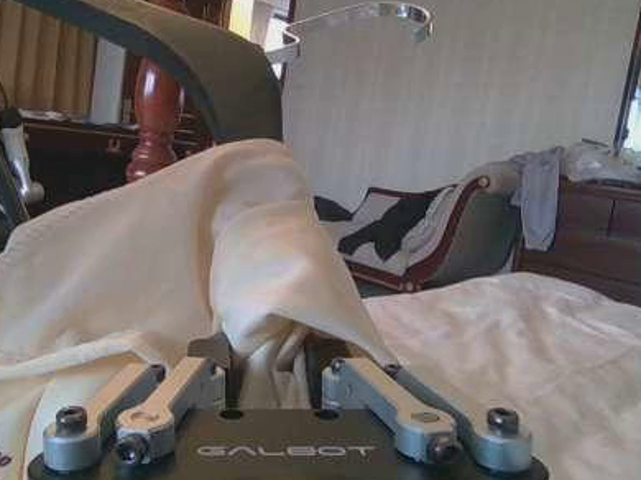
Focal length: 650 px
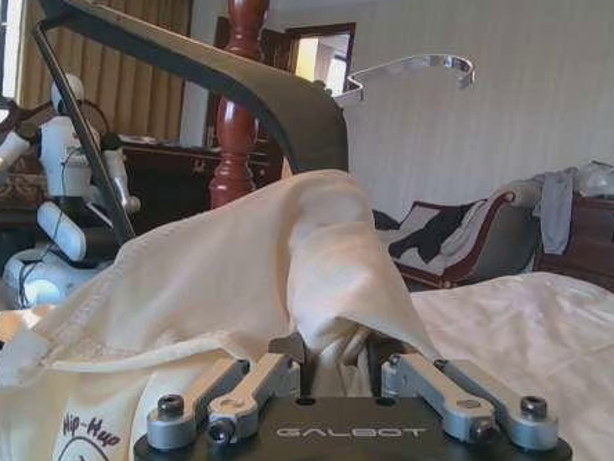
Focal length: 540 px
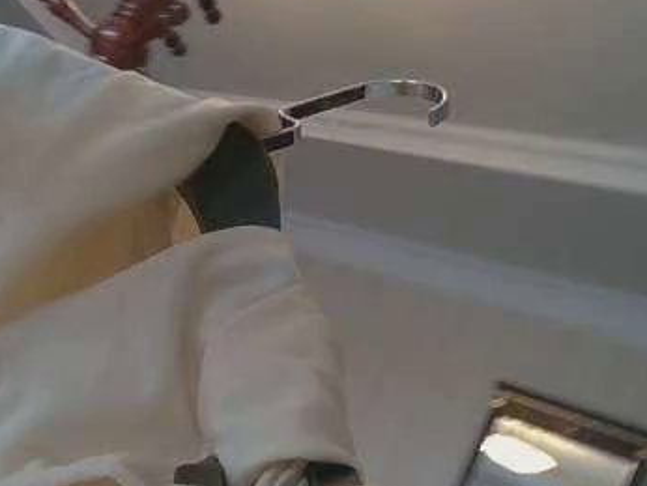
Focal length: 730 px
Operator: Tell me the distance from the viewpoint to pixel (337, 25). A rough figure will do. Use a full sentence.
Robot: The camera sees pixel (337, 25) at a depth of 2.8 meters.
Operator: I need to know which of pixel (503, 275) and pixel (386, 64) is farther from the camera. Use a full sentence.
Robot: Of pixel (503, 275) and pixel (386, 64), the one sitting further away is pixel (503, 275).
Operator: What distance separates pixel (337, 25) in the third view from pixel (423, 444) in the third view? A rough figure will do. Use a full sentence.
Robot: Between pixel (337, 25) in the third view and pixel (423, 444) in the third view, the distance is 1.9 meters.
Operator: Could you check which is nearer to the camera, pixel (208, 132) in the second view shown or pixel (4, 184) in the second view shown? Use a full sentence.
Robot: Looking at pixel (208, 132) in the second view shown and pixel (4, 184) in the second view shown, the camera sits closer to pixel (4, 184) in the second view shown.
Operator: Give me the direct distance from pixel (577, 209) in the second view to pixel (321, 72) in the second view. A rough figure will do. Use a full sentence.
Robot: Pixel (577, 209) in the second view and pixel (321, 72) in the second view are 2.9 meters apart.
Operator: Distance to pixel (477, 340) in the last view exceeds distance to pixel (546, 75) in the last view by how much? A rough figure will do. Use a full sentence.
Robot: Pixel (477, 340) in the last view is more remote from the camera than pixel (546, 75) in the last view by 1.1 meters.
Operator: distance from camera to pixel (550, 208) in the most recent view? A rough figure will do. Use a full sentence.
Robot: Pixel (550, 208) in the most recent view has a depth from the camera of 3.1 meters.
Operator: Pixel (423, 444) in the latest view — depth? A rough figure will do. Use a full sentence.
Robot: The camera's distance to pixel (423, 444) in the latest view comes out to 3.5 meters.
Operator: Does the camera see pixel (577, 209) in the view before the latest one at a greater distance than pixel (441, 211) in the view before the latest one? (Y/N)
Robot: N.
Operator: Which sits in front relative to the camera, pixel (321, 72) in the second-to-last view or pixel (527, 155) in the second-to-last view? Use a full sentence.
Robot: Of pixel (527, 155) in the second-to-last view and pixel (321, 72) in the second-to-last view, the one nearer the lens is pixel (527, 155) in the second-to-last view.
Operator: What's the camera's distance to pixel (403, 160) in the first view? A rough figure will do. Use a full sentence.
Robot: The photo places pixel (403, 160) in the first view at a depth of 4.2 meters.
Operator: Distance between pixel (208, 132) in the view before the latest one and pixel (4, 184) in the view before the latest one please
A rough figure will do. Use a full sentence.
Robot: The Euclidean distance from pixel (208, 132) in the view before the latest one to pixel (4, 184) in the view before the latest one measures 2.0 meters.
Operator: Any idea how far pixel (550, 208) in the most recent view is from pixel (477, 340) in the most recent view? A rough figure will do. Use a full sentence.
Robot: The 3D distance between pixel (550, 208) in the most recent view and pixel (477, 340) in the most recent view comes to 0.9 meters.
